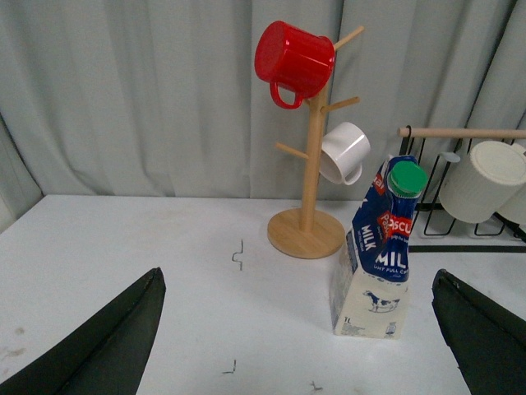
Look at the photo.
Question: How far does the TCP still need to travel forward to reach the level of the milk at (380, 256) in cm? Just the number.
Answer: 15.9

Question: Left or right: where is the milk at (380, 256) relative to the jaws?
Answer: right

